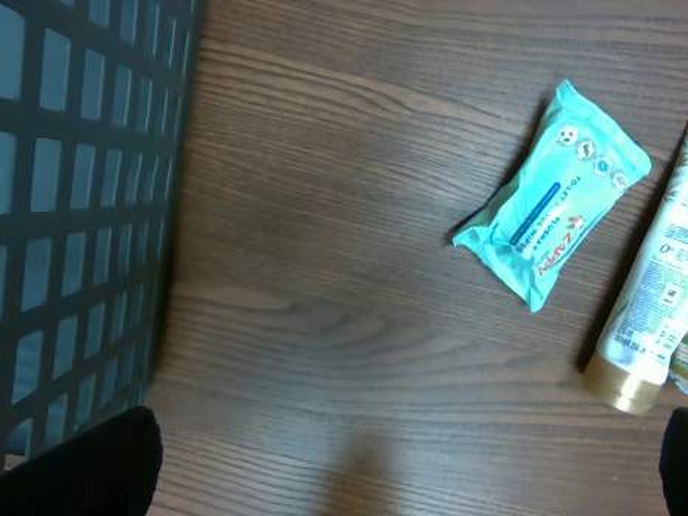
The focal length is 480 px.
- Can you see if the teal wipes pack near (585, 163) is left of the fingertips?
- No
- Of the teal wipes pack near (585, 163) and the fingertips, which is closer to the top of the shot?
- The teal wipes pack near (585, 163)
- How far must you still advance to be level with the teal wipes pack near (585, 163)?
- ~23.2 centimetres
